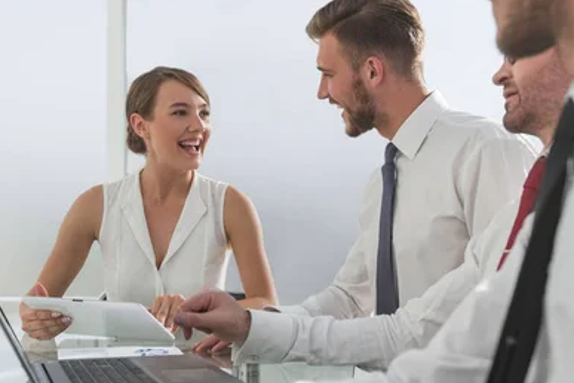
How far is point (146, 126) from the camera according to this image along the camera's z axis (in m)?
3.78

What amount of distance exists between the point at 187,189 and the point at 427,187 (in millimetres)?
1171

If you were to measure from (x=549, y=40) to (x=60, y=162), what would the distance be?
4.45 m

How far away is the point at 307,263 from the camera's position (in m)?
5.23

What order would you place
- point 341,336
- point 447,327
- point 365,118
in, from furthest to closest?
point 365,118
point 341,336
point 447,327

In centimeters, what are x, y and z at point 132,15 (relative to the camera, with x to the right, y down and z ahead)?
(-86, -98, 518)

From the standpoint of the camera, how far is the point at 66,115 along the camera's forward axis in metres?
5.21

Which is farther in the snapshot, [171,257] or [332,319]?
[171,257]

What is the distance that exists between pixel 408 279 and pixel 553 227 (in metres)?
1.91

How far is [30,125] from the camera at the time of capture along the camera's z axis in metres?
5.21

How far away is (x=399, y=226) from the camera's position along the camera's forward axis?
2821mm

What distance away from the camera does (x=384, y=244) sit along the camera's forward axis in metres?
2.77

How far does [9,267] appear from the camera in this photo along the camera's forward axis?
5.28 m

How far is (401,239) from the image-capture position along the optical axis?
2.82 m

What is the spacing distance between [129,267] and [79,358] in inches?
53.2

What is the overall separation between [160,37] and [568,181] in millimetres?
4462

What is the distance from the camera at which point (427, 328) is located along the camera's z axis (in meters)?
2.10

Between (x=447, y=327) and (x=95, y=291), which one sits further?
(x=95, y=291)

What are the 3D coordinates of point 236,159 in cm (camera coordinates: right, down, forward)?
(-28, -18, 519)

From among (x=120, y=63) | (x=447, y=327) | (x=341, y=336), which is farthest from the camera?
(x=120, y=63)

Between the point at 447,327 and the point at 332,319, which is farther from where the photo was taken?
the point at 332,319

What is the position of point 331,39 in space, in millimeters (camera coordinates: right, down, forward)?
(156, -529, 3188)

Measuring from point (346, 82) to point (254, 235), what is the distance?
2.39 ft
